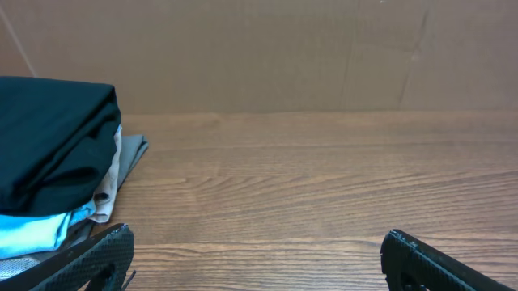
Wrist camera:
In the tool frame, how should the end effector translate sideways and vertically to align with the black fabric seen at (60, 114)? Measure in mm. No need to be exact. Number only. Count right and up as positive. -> (-240, -31)
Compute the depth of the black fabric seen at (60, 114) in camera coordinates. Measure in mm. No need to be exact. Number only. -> 312
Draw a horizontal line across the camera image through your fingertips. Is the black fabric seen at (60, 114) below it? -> no
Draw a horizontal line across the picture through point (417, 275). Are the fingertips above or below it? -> above
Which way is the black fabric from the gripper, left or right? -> left
